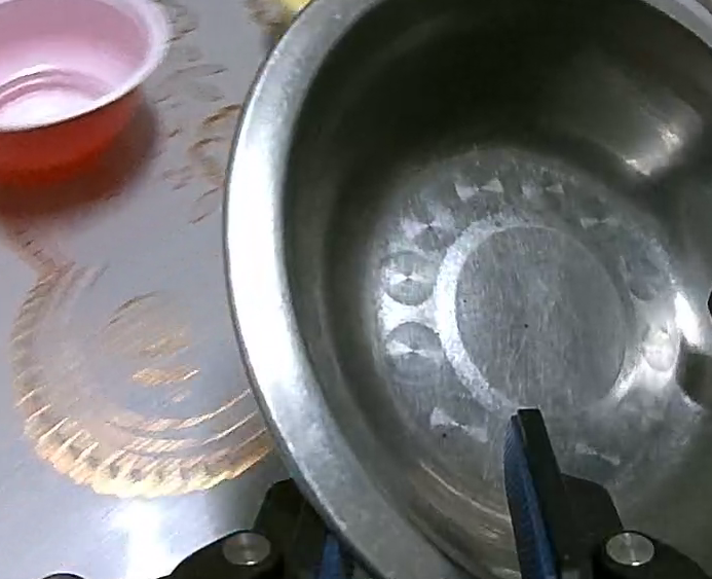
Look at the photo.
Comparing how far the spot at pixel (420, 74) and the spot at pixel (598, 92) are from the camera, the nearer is the spot at pixel (420, 74).
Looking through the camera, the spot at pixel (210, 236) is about 25.6 centimetres away.
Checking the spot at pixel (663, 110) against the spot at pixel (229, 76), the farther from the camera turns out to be the spot at pixel (229, 76).
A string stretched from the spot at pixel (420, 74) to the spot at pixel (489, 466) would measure 9.6 centimetres.
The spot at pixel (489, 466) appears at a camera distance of 14.3 centimetres.
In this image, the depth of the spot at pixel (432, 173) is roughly 16.1 centimetres.
